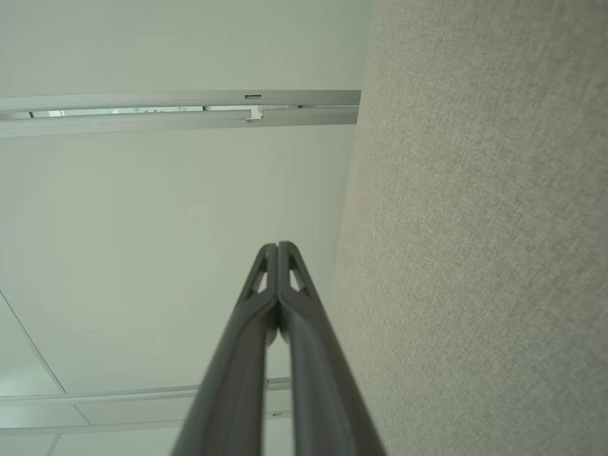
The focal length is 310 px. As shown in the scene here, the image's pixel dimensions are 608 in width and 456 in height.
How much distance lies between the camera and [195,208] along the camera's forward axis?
628 mm

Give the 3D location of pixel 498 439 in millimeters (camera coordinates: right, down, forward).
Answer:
(104, 114, 175)

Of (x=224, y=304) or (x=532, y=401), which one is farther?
(x=224, y=304)

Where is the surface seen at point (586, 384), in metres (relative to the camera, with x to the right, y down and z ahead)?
(0.111, 0.061, 0.129)

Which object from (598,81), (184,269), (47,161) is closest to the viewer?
(598,81)

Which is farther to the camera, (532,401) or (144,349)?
(144,349)

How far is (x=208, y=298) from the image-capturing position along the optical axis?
0.734 meters

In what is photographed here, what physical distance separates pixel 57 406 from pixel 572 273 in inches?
45.56

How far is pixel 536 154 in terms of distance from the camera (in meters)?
0.151

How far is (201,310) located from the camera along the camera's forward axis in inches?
29.37

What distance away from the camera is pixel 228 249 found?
685 millimetres

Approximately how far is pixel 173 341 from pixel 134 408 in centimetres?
30.0

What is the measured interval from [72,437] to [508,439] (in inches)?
41.54

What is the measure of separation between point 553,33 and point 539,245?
0.092 metres

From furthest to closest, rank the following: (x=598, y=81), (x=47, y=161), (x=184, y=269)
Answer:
(x=184, y=269)
(x=47, y=161)
(x=598, y=81)

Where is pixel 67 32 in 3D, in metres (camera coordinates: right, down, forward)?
(-0.392, -0.327, 0.459)

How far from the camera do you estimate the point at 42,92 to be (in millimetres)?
482

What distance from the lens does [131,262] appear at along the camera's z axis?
2.134 feet

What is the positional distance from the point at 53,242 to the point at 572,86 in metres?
0.791

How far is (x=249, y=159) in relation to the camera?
2.086 ft

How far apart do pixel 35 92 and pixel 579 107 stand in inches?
27.64

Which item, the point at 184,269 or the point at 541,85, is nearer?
the point at 541,85

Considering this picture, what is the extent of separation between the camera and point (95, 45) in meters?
0.475
